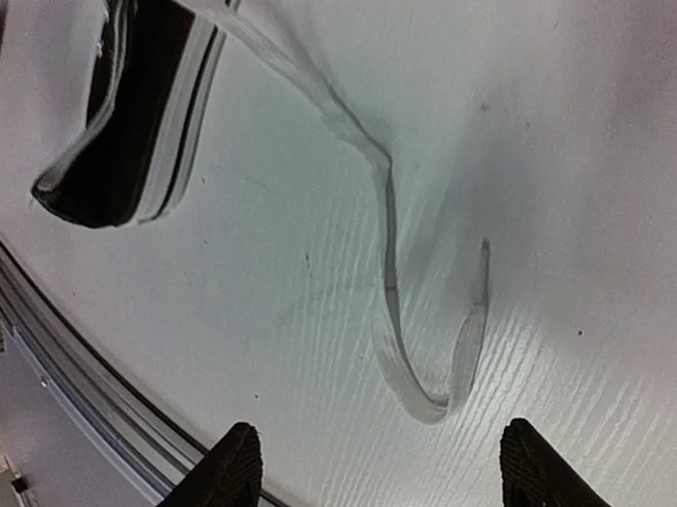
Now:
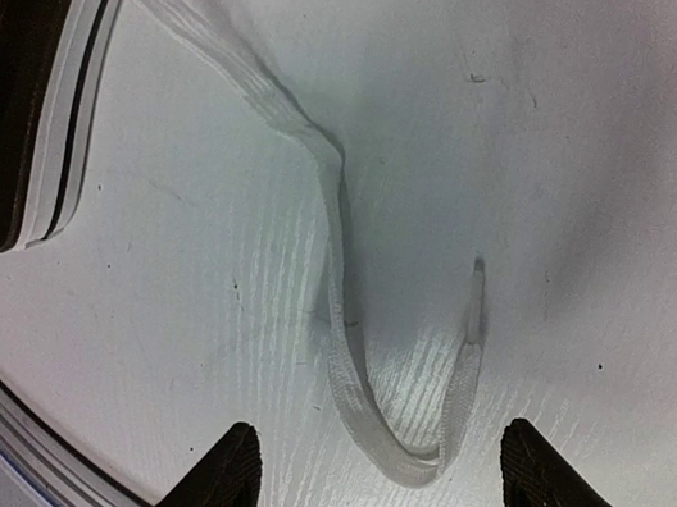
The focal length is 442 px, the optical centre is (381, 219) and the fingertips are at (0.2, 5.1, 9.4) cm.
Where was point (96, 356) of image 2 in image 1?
[185, 317]
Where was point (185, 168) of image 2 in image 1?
[273, 167]
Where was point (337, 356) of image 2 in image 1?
[379, 313]
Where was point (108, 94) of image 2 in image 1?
[213, 109]
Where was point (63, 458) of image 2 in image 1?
[139, 410]
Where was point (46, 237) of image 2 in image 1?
[156, 217]
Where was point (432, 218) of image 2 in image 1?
[453, 208]
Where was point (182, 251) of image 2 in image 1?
[267, 230]
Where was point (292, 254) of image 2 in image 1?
[352, 233]
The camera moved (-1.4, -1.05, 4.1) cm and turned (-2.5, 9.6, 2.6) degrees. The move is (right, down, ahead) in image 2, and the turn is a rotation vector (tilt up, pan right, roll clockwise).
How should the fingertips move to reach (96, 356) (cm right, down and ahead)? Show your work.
Match in image 1: (185, 317)
Lens distortion: too large to triangulate
Estimated depth ≈ 15.8 cm
Right of the camera ≈ -12.3 cm
Down from the camera ≈ 5.9 cm
Offset = (right, down, depth) − fingertips = (-12.3, 5.9, 15.8) − (0.2, 5.1, 9.4) = (-12.5, 0.8, 6.4) cm
Is that point where the fingertips would close? no
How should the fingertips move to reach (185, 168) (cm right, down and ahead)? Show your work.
Match in image 1: (273, 167)
Lens distortion: too large to triangulate
Estimated depth ≈ 12.7 cm
Right of the camera ≈ -6.1 cm
Down from the camera ≈ -1.6 cm
Offset = (right, down, depth) − fingertips = (-6.1, -1.6, 12.7) − (0.2, 5.1, 9.4) = (-6.3, -6.7, 3.3) cm
Is that point where the fingertips would close? no
